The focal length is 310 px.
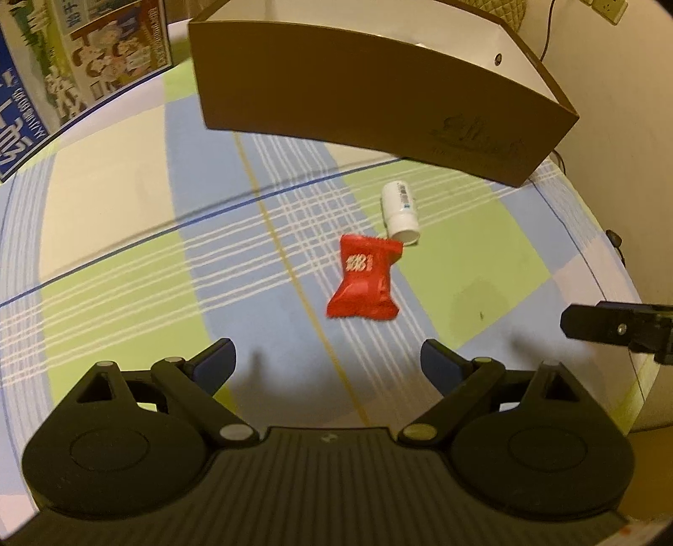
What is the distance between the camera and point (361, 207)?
25.9 centimetres

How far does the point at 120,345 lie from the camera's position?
187mm

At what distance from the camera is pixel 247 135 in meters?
0.28

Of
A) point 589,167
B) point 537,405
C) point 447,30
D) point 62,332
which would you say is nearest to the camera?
point 537,405

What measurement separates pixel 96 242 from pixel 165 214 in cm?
6.9

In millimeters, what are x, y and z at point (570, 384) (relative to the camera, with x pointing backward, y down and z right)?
(-70, 32, 72)

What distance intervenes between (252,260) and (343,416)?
0.13 metres

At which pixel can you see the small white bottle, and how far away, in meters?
[401,206], 0.234 meters

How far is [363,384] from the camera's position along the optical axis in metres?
0.20

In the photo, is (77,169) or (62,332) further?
(77,169)

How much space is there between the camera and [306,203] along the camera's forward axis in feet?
0.83

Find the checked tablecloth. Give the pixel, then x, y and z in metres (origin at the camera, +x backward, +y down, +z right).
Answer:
[126, 235], at (-0.219, -0.034, -0.169)

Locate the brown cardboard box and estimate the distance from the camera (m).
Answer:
[379, 97], 0.224 m

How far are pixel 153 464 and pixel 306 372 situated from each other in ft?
0.52

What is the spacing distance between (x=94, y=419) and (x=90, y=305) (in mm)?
191

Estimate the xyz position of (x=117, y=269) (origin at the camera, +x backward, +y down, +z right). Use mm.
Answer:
(-207, -6, -168)

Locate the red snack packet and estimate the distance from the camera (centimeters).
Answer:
[365,279], 21.5 centimeters

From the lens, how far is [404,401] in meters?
0.20

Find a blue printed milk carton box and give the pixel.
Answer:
[63, 72]

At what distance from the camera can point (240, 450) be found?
56 mm

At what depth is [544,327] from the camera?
0.769ft

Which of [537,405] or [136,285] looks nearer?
[537,405]
